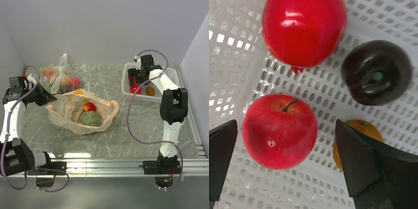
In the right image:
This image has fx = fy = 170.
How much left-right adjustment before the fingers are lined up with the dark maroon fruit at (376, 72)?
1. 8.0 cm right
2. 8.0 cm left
1

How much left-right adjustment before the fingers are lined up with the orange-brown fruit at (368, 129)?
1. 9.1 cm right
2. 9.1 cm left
1

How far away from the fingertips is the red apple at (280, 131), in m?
0.007 m

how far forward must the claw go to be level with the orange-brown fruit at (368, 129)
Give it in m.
0.017 m

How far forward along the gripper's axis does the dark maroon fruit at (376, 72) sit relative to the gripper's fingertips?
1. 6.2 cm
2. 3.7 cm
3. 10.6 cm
2

